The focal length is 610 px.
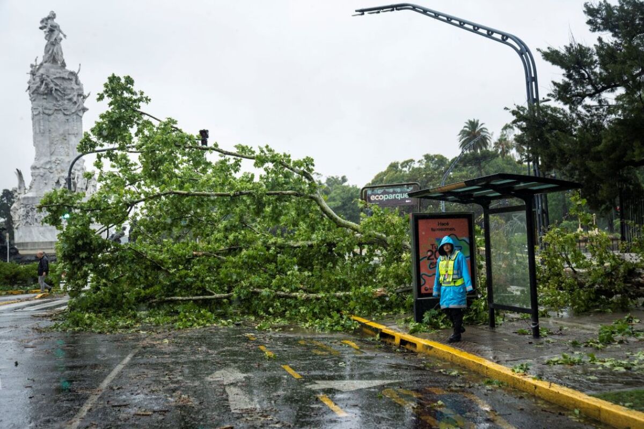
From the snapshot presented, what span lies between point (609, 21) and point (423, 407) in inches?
559

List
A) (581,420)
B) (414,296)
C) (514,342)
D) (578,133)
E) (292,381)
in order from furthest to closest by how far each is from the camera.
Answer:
1. (578,133)
2. (414,296)
3. (514,342)
4. (292,381)
5. (581,420)

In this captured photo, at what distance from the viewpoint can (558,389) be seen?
608cm

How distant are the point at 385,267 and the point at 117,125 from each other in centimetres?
802

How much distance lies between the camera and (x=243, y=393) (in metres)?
6.36

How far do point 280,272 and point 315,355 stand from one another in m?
5.75

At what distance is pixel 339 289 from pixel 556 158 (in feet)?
22.0

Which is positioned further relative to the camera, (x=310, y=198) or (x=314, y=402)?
(x=310, y=198)

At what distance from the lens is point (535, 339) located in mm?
9172

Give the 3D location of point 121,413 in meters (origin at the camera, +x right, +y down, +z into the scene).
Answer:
(-1.85, 1.84, 5.62)

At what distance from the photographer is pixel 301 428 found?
5078 mm

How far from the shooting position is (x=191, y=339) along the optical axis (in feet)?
34.6

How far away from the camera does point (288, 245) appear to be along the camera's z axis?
48.3ft

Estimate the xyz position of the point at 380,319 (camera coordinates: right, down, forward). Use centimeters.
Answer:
(118, 212, 1224)

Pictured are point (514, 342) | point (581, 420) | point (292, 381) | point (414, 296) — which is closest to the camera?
point (581, 420)

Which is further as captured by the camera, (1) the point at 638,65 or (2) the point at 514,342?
(1) the point at 638,65

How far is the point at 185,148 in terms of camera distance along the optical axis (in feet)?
51.2

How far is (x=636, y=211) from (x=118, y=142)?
1318 cm

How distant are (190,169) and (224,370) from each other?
30.0 feet

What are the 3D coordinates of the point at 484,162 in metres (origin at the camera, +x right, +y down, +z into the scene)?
(19.90, -6.33, 74.38)

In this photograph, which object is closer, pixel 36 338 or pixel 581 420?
pixel 581 420

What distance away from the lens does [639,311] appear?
466 inches

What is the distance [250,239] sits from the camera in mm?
15141
